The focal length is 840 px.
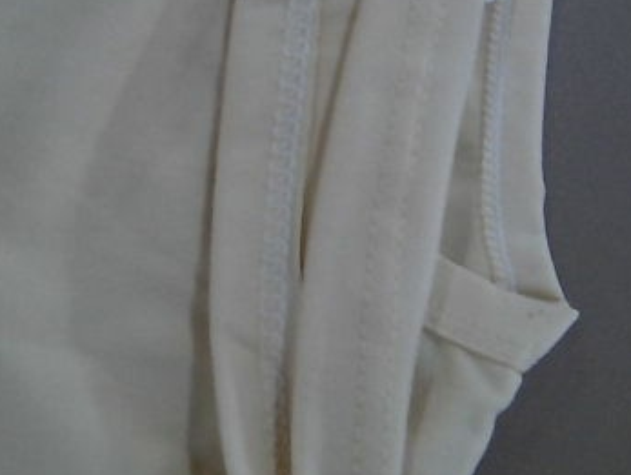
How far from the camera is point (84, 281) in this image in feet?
0.562

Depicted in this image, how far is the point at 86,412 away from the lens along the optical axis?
16.8 centimetres

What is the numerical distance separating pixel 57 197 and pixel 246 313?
0.150ft

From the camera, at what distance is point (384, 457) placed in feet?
0.554

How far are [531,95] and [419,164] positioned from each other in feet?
0.138

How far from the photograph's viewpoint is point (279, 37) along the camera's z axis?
0.616ft

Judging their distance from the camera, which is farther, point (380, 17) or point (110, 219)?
point (380, 17)

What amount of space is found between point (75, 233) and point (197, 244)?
2.5cm

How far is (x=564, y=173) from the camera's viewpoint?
20.9 cm

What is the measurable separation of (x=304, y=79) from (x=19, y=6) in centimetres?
6.2

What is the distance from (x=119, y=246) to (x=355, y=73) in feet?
0.214

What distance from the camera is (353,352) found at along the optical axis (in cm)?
17.2

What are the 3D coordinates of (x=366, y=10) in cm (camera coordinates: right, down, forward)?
(1.2, -5.2, 19.6)

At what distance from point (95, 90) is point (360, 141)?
0.188ft

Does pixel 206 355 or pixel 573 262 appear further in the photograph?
pixel 573 262

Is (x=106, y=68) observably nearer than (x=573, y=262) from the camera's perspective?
Yes

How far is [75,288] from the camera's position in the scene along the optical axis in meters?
0.171

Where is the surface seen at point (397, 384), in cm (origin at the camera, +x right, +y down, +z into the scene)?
(1.7, 3.0, 17.3)

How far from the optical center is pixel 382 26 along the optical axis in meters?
0.195

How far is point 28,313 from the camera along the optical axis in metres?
0.167

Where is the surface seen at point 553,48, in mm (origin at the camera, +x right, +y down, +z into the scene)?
(59, -47, 213)
